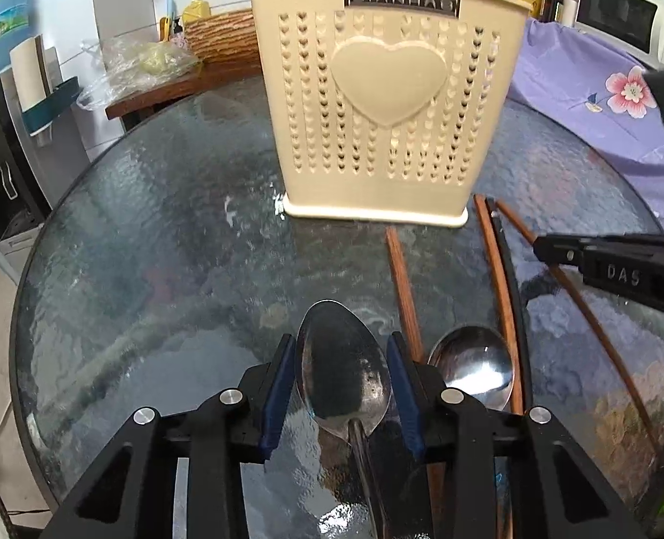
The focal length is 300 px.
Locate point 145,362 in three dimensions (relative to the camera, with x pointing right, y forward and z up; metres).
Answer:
(-0.106, 0.141, -0.053)

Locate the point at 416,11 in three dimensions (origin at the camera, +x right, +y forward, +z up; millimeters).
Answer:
(37, 94, 117)

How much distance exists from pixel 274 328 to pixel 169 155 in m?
0.263

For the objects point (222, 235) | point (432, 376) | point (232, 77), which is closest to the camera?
point (432, 376)

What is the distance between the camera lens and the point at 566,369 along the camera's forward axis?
128 mm

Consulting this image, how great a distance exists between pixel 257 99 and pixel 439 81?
1.167ft

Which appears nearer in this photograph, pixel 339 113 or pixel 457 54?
pixel 457 54

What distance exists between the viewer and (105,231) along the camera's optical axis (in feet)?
0.701

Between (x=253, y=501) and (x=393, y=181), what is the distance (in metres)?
0.190

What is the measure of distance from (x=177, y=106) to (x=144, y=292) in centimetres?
39.9

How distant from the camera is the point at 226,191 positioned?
236 mm

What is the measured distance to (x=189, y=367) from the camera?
14.1 centimetres

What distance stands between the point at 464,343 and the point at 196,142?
0.339 m

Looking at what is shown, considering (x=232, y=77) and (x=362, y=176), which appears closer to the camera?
(x=362, y=176)

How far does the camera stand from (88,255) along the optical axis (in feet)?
0.643

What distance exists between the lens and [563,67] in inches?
19.87

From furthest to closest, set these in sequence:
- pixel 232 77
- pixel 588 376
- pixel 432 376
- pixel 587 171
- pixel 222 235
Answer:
pixel 232 77 > pixel 587 171 > pixel 222 235 > pixel 588 376 > pixel 432 376

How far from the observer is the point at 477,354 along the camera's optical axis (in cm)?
11.7

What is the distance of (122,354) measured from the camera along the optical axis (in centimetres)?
14.4

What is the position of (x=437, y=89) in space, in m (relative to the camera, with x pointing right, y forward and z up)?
(0.052, 0.125, 0.091)

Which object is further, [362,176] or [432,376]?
[362,176]

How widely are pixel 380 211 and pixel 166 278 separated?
152 millimetres

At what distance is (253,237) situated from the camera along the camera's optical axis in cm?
20.0
